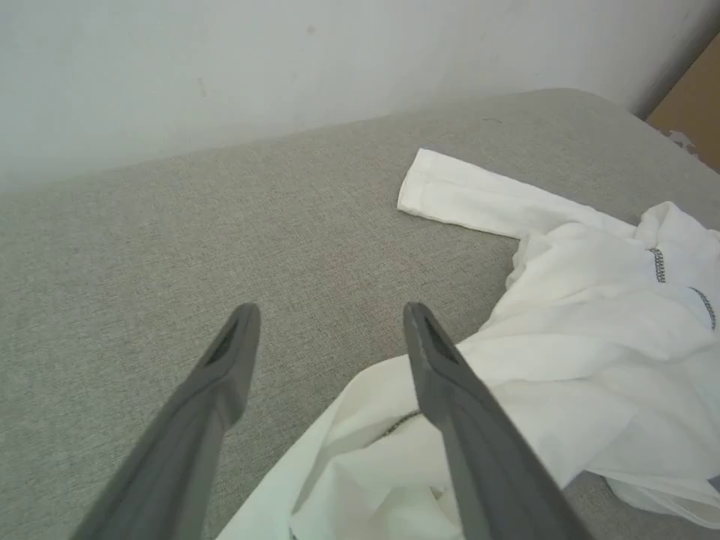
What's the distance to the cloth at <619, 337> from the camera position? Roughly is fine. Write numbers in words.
eight inches
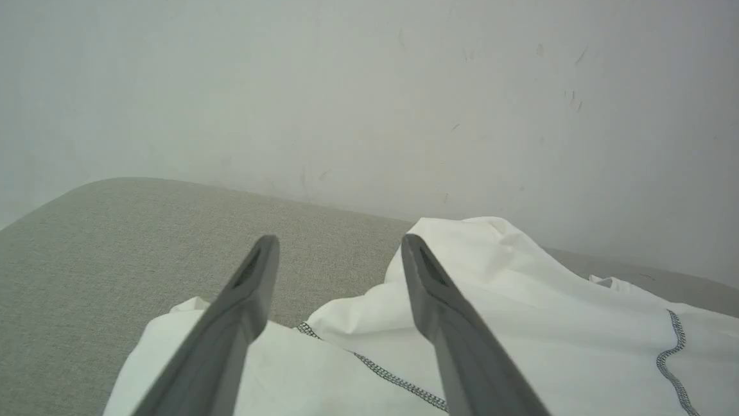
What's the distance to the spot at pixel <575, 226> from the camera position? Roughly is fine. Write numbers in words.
twenty-five inches
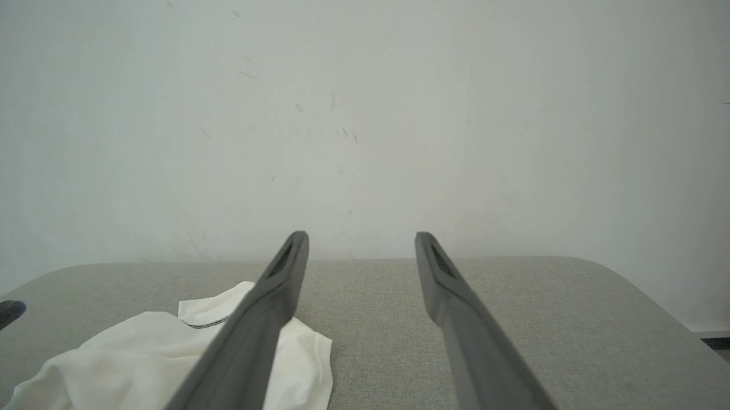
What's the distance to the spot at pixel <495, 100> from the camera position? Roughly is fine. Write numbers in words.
nineteen inches
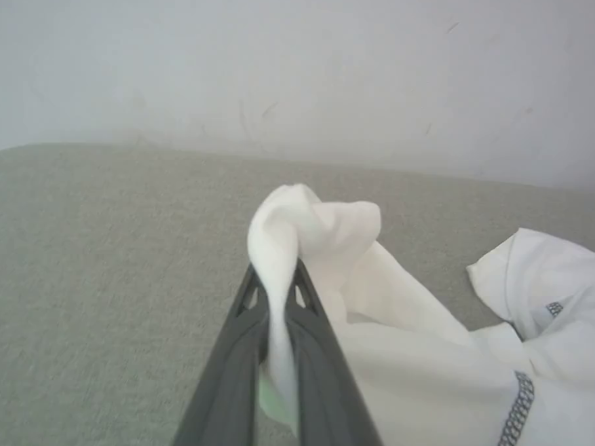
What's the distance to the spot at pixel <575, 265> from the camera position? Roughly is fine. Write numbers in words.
ten inches
